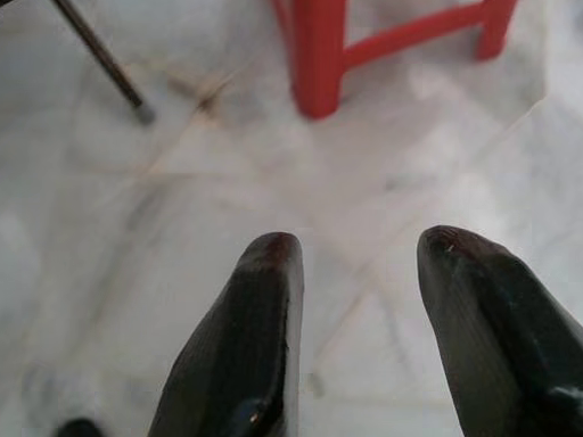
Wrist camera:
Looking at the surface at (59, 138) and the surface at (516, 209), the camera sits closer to the surface at (516, 209).
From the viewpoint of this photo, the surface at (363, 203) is 69 cm away.
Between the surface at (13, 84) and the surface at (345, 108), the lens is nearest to the surface at (345, 108).
